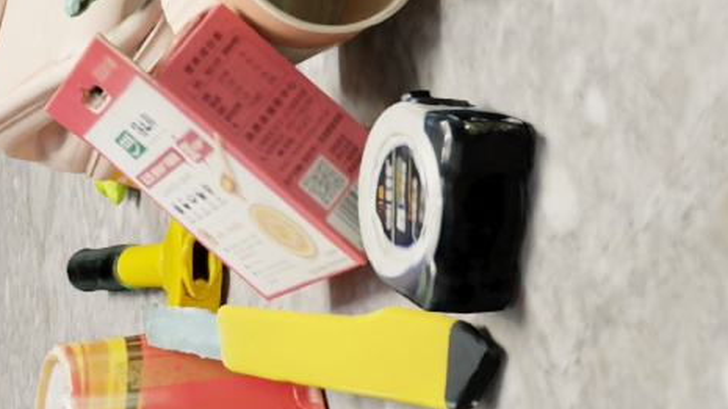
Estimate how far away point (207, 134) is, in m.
0.540
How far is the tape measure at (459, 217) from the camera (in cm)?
47.5
